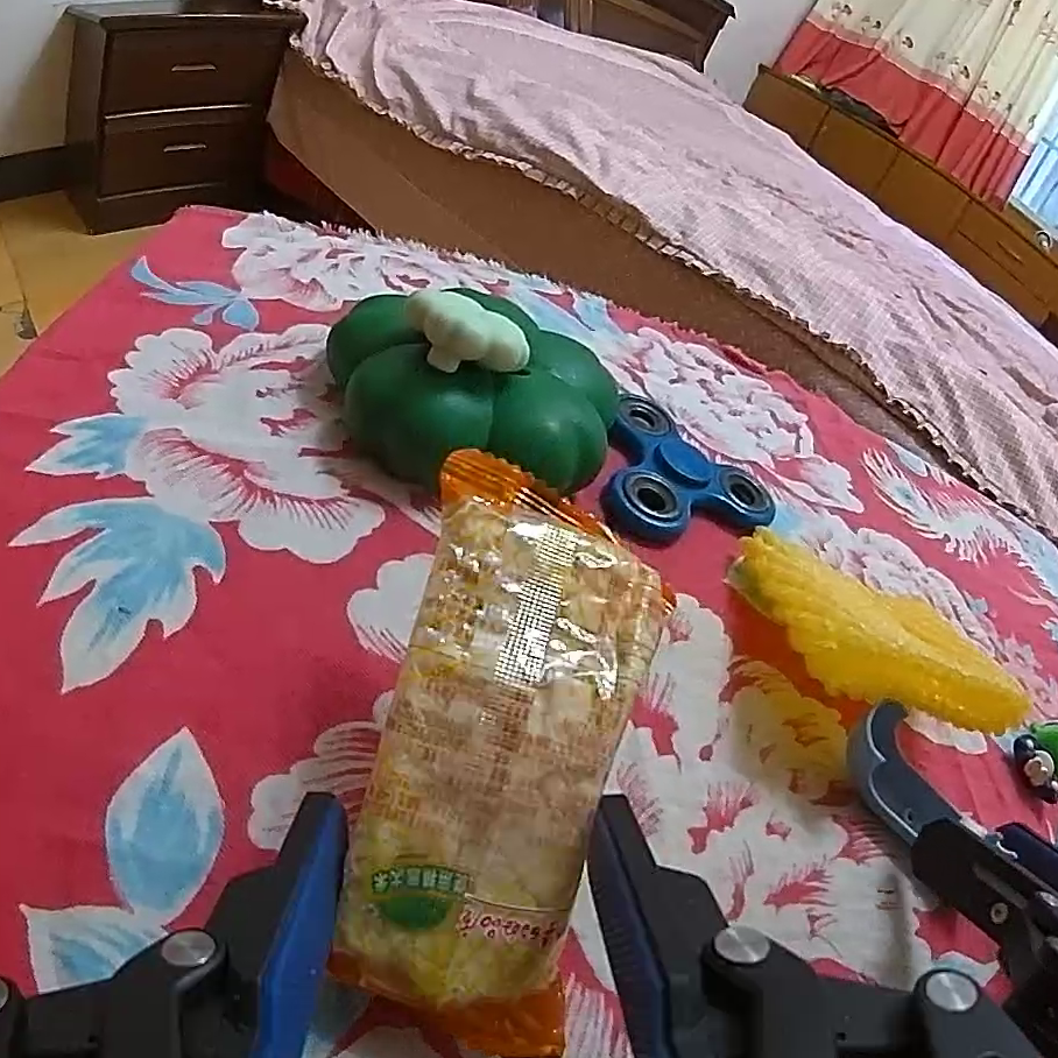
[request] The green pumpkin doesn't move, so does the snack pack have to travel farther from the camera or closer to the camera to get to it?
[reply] Farther.
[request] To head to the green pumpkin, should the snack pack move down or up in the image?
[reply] Up.
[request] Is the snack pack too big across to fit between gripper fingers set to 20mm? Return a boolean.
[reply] True
